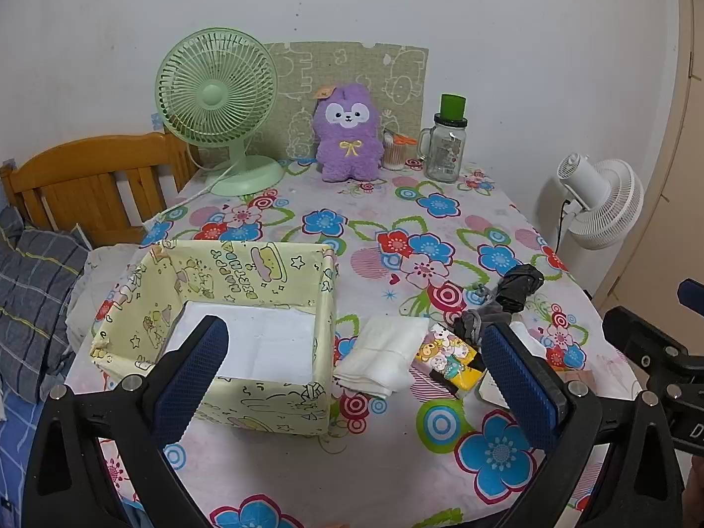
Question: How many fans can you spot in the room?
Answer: There are two fans in view.

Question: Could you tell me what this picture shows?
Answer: A gripper reaches over a table with a flowery cloth that holds a fabric-lined basket, a green fan, a plush toy, a glass jar and some folded cloth items, with a wooden-framed bed to the left.

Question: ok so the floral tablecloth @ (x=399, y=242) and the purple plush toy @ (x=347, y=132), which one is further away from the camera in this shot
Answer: The purple plush toy.

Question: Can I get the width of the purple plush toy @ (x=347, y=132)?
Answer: Approx. 13.1 cm.

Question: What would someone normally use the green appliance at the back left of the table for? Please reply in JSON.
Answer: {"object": "electric fan", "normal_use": "blowing air to cool people or a room"}

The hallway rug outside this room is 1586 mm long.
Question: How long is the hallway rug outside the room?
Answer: The hallway rug is 1586 mm long.

